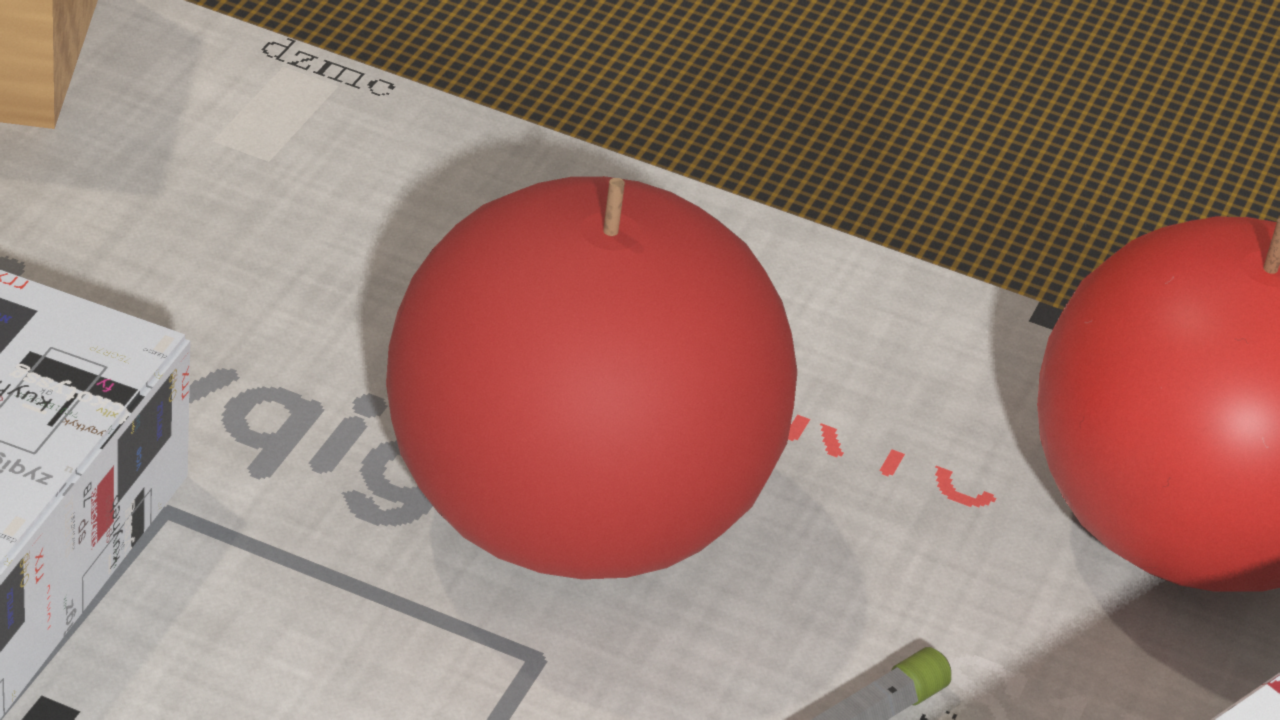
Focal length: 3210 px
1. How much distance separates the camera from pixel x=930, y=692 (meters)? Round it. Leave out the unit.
0.54
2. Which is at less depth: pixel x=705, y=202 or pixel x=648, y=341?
pixel x=648, y=341
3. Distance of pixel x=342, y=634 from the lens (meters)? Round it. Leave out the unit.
0.54
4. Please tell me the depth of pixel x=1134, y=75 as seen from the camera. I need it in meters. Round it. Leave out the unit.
1.89
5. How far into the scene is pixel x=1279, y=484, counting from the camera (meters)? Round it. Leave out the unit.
0.54
